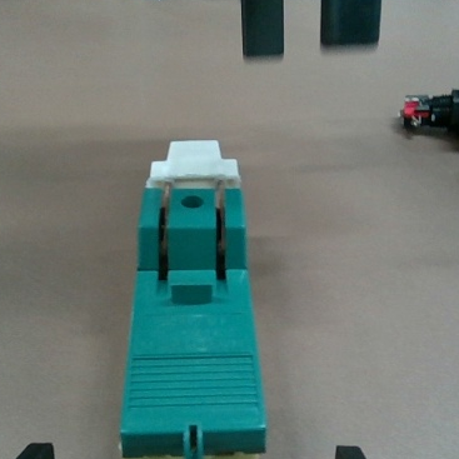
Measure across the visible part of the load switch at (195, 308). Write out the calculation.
True span: about 4.3 cm
Edges: (131, 308), (253, 308)
Span in the image = 253 - 131 = 122 px
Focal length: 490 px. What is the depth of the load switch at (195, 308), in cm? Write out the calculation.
Distance from the camera = focal length * true span / span in the image = 490 * 4.3 / 122 = 17.3 cm
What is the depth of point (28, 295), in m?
0.22
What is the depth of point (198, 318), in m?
0.17
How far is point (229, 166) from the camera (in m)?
0.21
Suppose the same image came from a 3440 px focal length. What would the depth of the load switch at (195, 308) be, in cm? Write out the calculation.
Distance from the camera = focal length * true span / span in the image = 3440 * 4.3 / 122 = 121.2 cm
